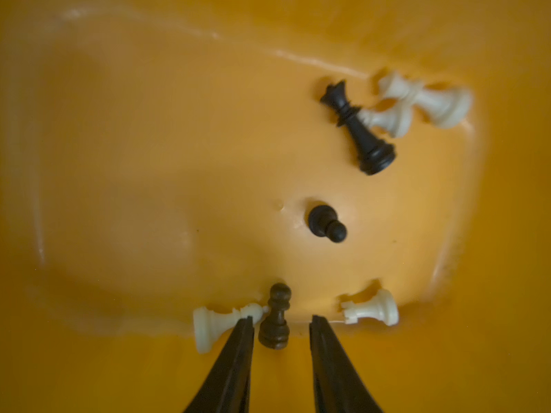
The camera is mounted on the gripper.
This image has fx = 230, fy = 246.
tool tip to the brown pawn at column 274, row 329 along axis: 0.7 in
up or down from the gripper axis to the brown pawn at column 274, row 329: down
